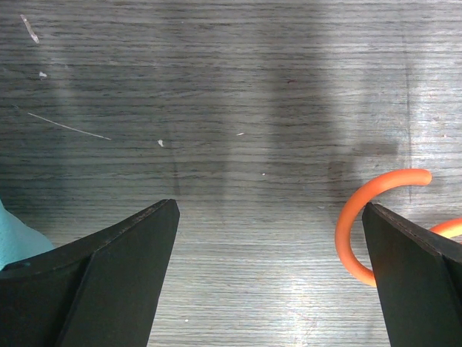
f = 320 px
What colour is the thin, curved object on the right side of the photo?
Orange
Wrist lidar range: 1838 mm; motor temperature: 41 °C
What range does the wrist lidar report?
The wrist lidar reports a range of 1838 mm.
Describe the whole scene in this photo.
Two black gripper fingers reach in from the bottom corners over a dark grey, wood-grained surface with a few scratches and pale specks. A thin, curved orange object lies at the right, partly hidden by the right finger. Part of a teal object shows at the left edge.
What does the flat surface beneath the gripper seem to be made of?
Wood or wood-effect material
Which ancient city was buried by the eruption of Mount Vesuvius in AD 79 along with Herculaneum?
Pompeii was buried by the eruption along with Herculaneum.
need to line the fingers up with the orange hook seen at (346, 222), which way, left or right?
Right
